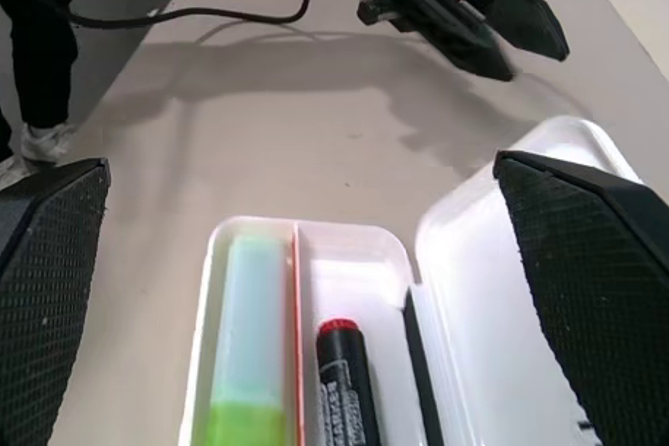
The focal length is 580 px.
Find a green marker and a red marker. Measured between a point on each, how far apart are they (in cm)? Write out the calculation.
Green marker: pixel (250, 379), depth ≈ 21.3 cm
Red marker: pixel (346, 405), depth ≈ 21.0 cm
Difference across the image ≈ 3.6 cm
Depth difference = 21.3 − 21.0 = 0.3 cm
Total distance = √(difference across the image² + depth difference²) = √(3.6² + 0.3²) = 3.6 cm
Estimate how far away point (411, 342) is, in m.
0.243
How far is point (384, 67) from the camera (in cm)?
43.0
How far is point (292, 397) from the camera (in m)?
0.219
